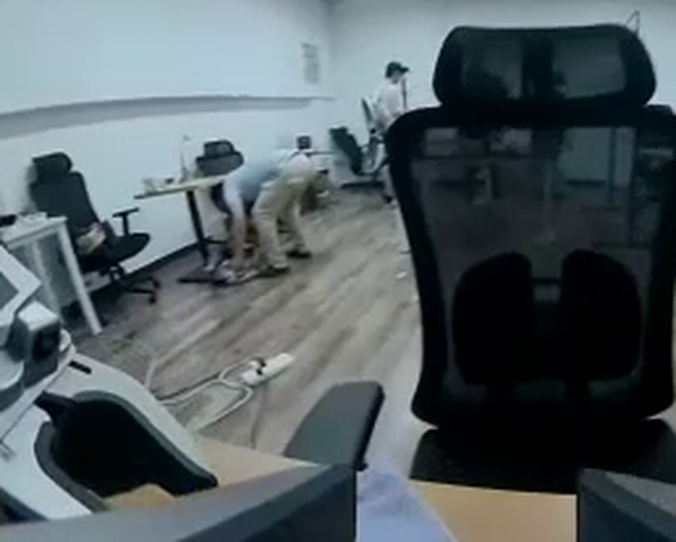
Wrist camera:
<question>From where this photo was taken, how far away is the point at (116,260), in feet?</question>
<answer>10.5 feet.</answer>
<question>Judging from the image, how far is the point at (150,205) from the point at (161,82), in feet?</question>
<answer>3.9 feet.</answer>
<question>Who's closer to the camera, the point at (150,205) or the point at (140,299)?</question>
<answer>The point at (140,299).</answer>
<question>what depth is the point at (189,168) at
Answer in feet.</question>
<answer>12.5 feet.</answer>
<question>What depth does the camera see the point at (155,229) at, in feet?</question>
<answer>13.4 feet.</answer>
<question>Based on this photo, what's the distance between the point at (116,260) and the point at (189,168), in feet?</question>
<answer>3.7 feet.</answer>
